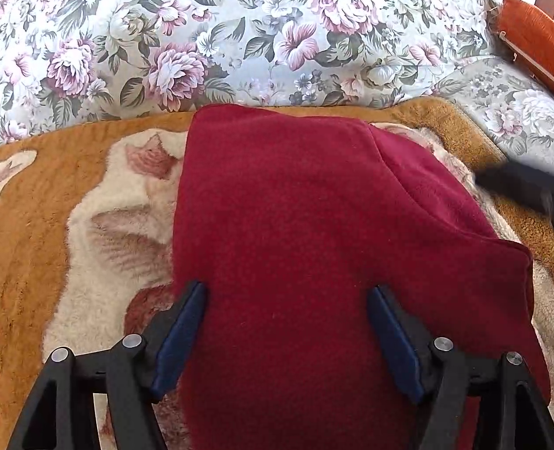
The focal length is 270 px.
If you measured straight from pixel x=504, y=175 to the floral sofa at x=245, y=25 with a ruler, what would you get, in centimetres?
31.8 cm

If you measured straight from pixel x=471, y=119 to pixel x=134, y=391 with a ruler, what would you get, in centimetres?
41.5 cm

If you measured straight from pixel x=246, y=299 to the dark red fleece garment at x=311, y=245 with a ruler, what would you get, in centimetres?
3.9 cm

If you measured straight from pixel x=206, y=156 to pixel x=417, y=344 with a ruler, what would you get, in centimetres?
16.2 cm

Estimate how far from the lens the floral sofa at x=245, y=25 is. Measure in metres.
0.264 m

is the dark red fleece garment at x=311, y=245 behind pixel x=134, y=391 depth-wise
yes

